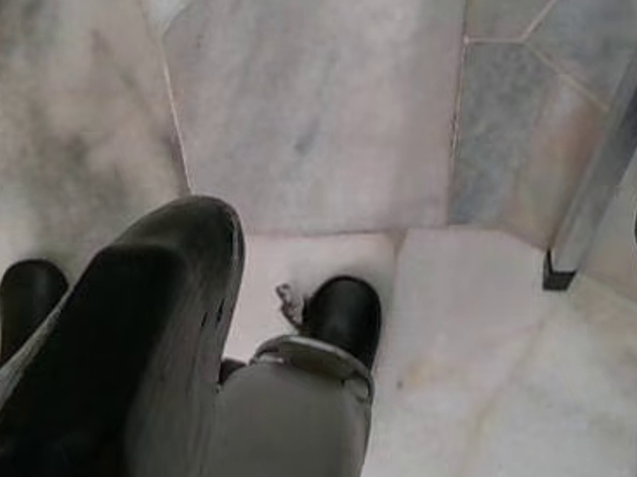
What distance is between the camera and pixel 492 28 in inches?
24.74

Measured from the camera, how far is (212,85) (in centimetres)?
65.8

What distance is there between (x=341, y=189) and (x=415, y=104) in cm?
10.4

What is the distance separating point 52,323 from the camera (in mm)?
68

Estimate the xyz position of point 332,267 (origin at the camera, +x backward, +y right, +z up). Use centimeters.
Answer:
(-64.9, 1.3, -2.7)

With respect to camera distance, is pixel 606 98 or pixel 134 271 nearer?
pixel 134 271

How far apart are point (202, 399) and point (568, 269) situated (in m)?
0.582

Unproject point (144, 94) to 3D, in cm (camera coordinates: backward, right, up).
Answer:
(-66.5, -16.5, 13.7)

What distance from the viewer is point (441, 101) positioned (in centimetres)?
63.5

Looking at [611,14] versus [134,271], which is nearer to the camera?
[134,271]

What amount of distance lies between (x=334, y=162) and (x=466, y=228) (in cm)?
13.5

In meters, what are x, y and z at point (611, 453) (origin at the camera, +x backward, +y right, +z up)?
(-0.627, 0.263, -0.192)

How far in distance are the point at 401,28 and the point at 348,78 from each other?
6.8 centimetres

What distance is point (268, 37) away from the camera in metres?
0.652

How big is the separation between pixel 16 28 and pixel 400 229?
418 millimetres

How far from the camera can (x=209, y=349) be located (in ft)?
0.269

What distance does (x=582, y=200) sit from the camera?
0.569 meters

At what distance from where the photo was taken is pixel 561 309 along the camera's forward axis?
0.628 meters

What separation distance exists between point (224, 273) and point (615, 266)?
0.600m

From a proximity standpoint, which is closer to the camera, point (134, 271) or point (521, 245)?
point (134, 271)

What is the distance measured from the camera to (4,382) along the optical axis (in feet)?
0.204
